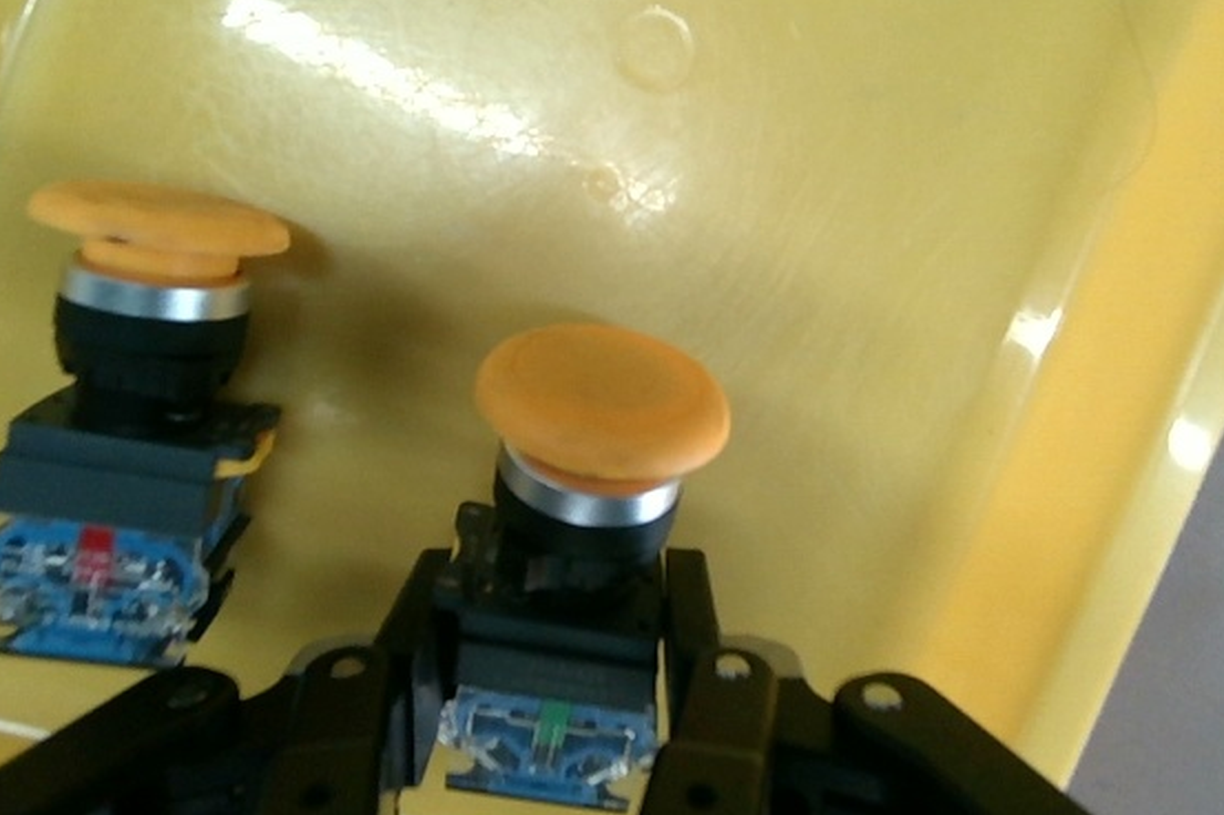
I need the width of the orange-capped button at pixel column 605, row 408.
1.5 inches

